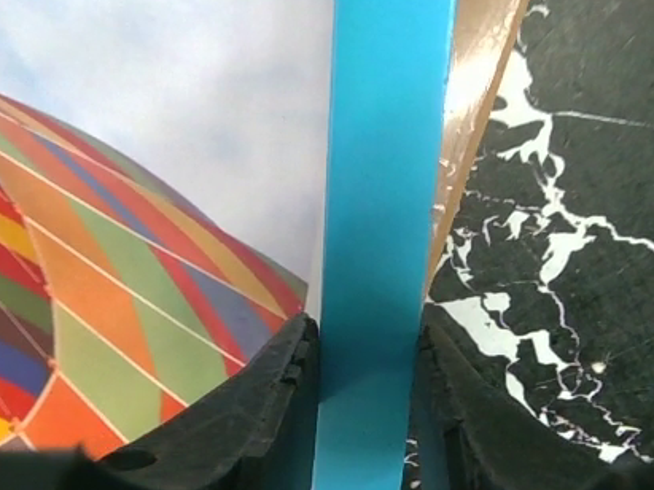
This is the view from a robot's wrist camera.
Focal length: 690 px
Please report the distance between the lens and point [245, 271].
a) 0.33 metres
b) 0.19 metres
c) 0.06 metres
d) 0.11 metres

b

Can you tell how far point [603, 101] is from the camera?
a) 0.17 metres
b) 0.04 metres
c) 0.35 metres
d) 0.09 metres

a

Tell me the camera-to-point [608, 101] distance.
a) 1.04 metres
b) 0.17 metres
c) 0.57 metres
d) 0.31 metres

b

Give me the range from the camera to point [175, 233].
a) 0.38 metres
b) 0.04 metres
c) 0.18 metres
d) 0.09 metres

c

